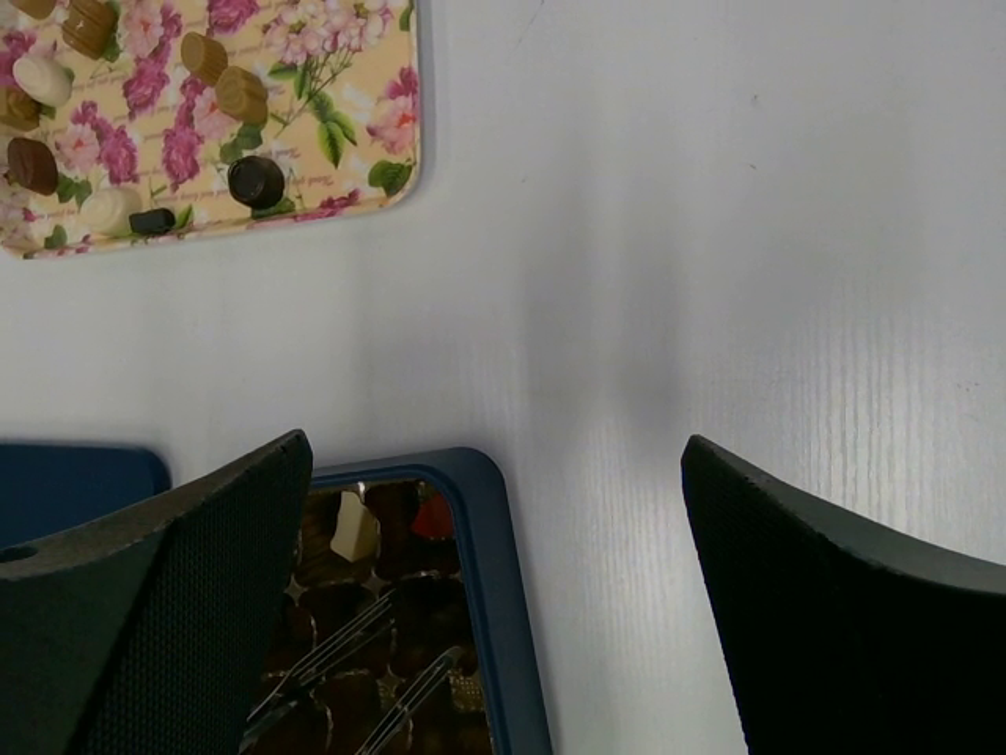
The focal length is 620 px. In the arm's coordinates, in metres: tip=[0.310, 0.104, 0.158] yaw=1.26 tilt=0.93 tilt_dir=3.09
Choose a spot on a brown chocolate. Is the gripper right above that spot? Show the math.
Brown chocolate: pixel (29, 158)
Where the gripper would land: (602, 420)
Error right in the picture ≈ -0.346 m
Error up in the picture ≈ 0.154 m
Picture right, in the arm's axes = (cos(yaw), sin(yaw)) = (cos(1.26), sin(1.26)) = (0.306, 0.952)
Picture up, in the arm's axes = (-sin(yaw), cos(yaw)) = (-0.952, 0.306)
Move = error right × picture right + error up × picture up = -0.346 × (0.306, 0.952) + 0.154 × (-0.952, 0.306) = (-0.252, -0.282) m
New position = tip + move = (0.310, 0.104) + (-0.252, -0.282) = (0.058, -0.178) m
Length of the move = √((-0.252)² + (-0.282)²) = 0.378 m
Lined up (within 0.02 m)? 0.378 ≥ 0.02, so no
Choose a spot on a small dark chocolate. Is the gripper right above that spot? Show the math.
Small dark chocolate: pixel (257, 181)
Where the gripper would land: (602, 420)
Error right in the picture ≈ -0.176 m
Error up in the picture ≈ 0.122 m
Picture right, in the arm's axes = (cos(yaw), sin(yaw)) = (cos(1.26), sin(1.26)) = (0.306, 0.952)
Picture up, in the arm's axes = (-sin(yaw), cos(yaw)) = (-0.952, 0.306)
Move = error right × picture right + error up × picture up = -0.176 × (0.306, 0.952) + 0.122 × (-0.952, 0.306) = (-0.170, -0.130) m
New position = tip + move = (0.310, 0.104) + (-0.170, -0.130) = (0.140, -0.026) m
Length of the move = √((-0.170)² + (-0.130)²) = 0.214 m
Lined up (within 0.02 m)? 0.214 ≥ 0.02, so no
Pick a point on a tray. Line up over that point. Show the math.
Tray: pixel (142, 125)
Where the gripper would land: (602, 420)
Error right in the picture ≈ -0.269 m
Error up in the picture ≈ 0.169 m
Picture right, in the arm's axes = (cos(yaw), sin(yaw)) = (cos(1.26), sin(1.26)) = (0.306, 0.952)
Picture up, in the arm's axes = (-sin(yaw), cos(yaw)) = (-0.952, 0.306)
Move = error right × picture right + error up × picture up = -0.269 × (0.306, 0.952) + 0.169 × (-0.952, 0.306) = (-0.243, -0.204) m
New position = tip + move = (0.310, 0.104) + (-0.243, -0.204) = (0.067, -0.100) m
Length of the move = √((-0.243)² + (-0.204)²) = 0.317 m
Lined up to begin with (within 0.02 m)? 0.317 ≥ 0.02, so no
